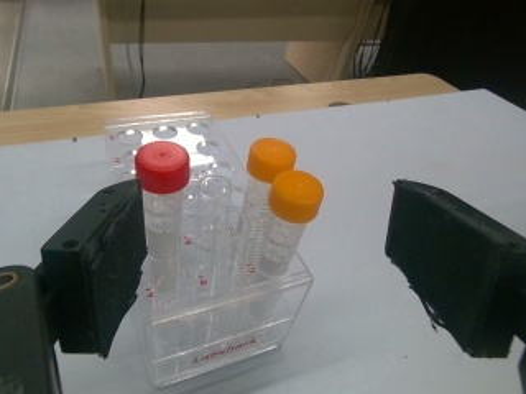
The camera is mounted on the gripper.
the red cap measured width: 20 mm
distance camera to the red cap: 136 mm
